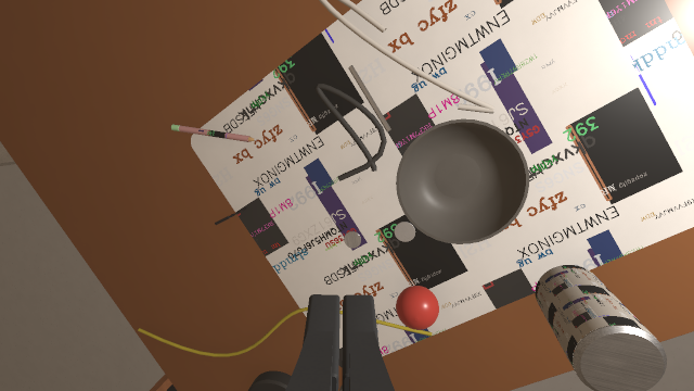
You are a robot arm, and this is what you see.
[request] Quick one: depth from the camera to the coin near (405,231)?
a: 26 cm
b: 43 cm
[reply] b
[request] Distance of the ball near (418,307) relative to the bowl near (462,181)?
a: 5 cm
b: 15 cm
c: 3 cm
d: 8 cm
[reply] b
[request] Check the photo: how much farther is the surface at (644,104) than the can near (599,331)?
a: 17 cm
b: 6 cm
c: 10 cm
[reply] b
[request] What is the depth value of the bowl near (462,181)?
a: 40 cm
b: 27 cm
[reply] a
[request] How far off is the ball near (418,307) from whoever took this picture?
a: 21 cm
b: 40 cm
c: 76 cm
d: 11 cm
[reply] b
